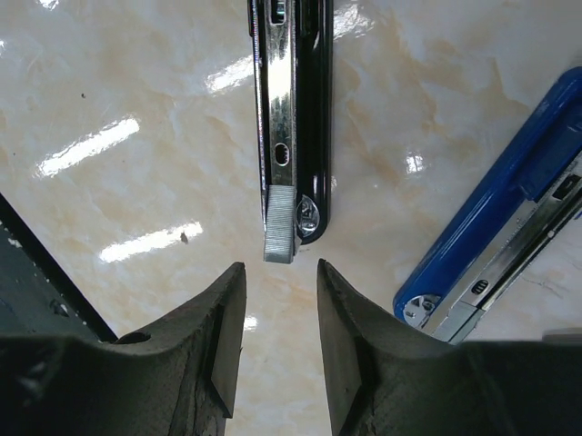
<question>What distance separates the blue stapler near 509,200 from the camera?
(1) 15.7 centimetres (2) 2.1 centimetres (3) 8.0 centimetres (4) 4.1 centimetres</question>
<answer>1</answer>
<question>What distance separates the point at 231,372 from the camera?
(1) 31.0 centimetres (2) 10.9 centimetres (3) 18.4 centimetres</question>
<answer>2</answer>
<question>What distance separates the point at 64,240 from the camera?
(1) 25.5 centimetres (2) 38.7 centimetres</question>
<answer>1</answer>
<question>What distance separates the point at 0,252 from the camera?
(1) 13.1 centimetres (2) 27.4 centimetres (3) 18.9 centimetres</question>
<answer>2</answer>
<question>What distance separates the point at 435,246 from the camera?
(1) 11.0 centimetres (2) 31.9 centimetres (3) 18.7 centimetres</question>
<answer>3</answer>
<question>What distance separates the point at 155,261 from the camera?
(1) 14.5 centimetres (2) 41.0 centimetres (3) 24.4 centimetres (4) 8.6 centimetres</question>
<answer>3</answer>
